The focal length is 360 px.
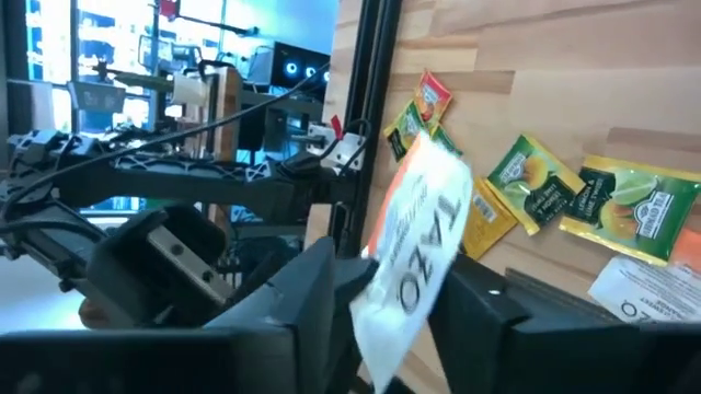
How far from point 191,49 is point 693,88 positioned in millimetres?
3871

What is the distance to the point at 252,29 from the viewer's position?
3.37 m

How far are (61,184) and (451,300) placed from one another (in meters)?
0.41

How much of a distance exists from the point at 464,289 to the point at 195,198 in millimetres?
416

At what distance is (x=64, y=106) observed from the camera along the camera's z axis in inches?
137.27

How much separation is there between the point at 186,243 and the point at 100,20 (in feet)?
13.95

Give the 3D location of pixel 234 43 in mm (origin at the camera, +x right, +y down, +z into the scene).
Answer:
(-1115, -1489, 3499)

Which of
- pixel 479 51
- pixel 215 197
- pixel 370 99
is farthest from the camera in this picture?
pixel 370 99

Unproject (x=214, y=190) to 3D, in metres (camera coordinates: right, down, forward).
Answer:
(-0.164, -0.004, 0.437)

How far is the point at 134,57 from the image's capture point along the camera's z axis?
3.50m

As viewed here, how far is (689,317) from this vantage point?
23.2cm

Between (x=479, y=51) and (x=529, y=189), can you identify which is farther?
(x=479, y=51)

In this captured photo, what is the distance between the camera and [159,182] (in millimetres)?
410

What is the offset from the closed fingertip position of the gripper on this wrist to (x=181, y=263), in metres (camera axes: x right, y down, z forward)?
(-0.091, 0.015, 0.063)

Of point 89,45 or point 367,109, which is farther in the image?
point 89,45

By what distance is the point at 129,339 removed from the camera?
3.4 cm

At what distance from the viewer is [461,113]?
0.40 metres

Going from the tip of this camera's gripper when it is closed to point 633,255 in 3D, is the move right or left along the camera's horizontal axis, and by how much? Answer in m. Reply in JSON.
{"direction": "right", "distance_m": 0.196}

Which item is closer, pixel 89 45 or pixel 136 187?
pixel 136 187

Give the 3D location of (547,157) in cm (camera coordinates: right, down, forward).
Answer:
(17.7, -3.3, 31.5)

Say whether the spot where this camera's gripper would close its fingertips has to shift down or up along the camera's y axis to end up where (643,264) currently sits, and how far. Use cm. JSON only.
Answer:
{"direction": "down", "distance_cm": 3.2}

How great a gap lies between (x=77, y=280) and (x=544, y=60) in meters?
0.44

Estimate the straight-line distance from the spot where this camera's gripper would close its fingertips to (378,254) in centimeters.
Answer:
0.9

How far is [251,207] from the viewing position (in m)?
0.46

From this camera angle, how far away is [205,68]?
146.3 centimetres

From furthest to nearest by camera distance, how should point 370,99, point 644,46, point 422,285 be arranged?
point 370,99, point 644,46, point 422,285

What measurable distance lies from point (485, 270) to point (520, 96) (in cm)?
31.0
